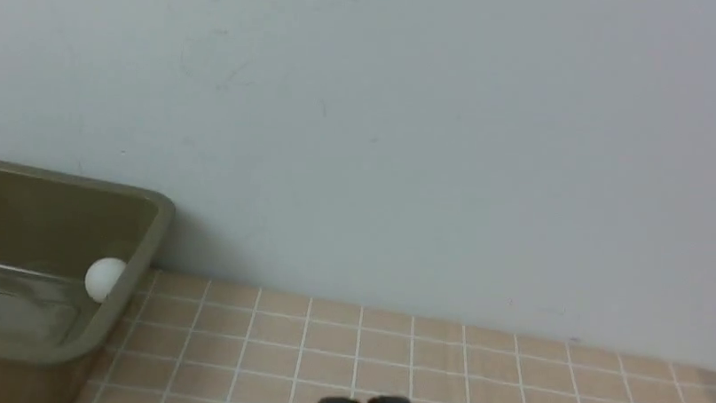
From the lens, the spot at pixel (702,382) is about seventy-three centimetres away.
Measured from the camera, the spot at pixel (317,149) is sixty-eight centimetres away.
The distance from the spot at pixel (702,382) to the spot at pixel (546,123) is twenty-nine centimetres.
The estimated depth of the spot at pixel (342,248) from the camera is seventy-three centimetres.
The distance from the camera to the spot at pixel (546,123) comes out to sixty-five centimetres.
